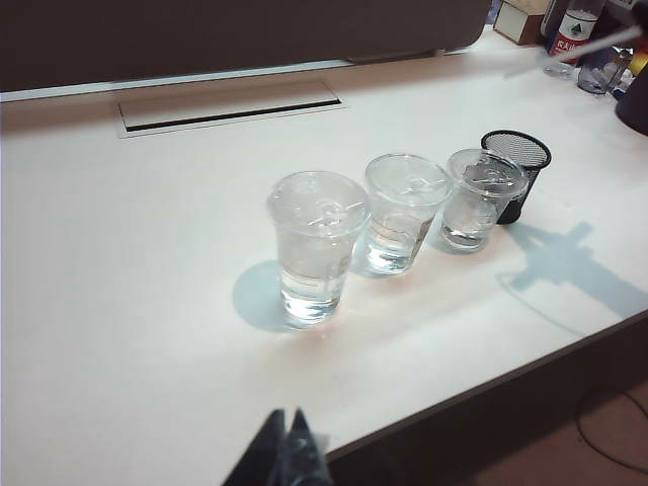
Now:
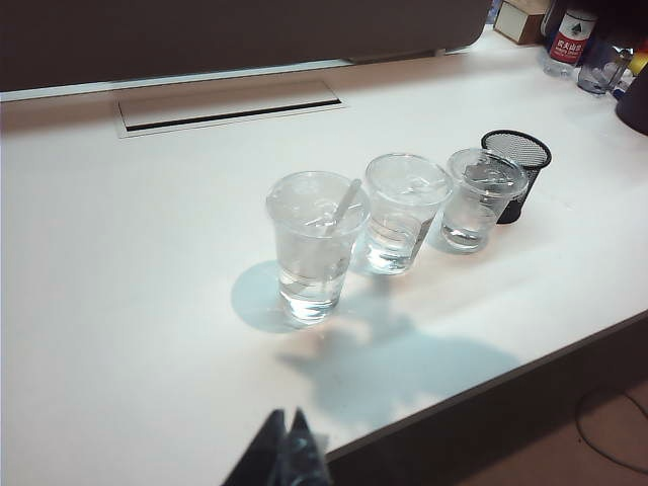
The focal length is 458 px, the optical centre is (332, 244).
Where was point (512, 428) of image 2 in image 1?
[513, 428]
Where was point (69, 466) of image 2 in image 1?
[70, 465]
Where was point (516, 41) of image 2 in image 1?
[516, 41]
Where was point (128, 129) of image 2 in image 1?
[128, 129]
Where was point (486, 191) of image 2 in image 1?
[486, 192]
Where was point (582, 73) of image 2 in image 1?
[582, 73]
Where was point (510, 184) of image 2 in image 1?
[510, 184]
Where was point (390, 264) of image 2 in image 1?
[390, 264]
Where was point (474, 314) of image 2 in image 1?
[474, 314]
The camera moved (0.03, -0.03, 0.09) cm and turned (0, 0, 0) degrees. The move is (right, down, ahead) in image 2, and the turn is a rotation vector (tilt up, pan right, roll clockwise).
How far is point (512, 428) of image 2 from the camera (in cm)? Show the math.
In image 1: (513, 428)
Lens distortion: small
Without the rotation = (513, 428) rotated by (0, 0, 0) degrees = (513, 428)
Disparity in x = 513 - 512 = 1 px, too small to triangulate
Estimated depth ≈ 127.8 cm
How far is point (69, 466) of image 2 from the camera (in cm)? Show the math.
In image 1: (70, 465)
Lens distortion: small
Without the rotation = (70, 465) rotated by (0, 0, 0) degrees = (70, 465)
Disparity in x = 70 - 69 = 1 px, too small to triangulate
Estimated depth ≈ 37.6 cm
